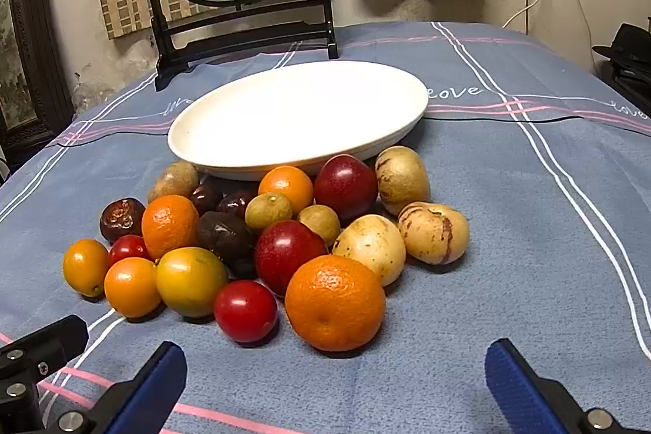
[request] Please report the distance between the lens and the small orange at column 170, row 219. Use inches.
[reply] 8.0 in
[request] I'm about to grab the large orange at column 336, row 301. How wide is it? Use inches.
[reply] 1.7 in
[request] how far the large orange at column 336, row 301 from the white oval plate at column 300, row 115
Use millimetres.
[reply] 273 mm
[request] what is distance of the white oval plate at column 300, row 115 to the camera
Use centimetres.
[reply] 36.7 cm
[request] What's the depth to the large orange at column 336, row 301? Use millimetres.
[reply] 147 mm
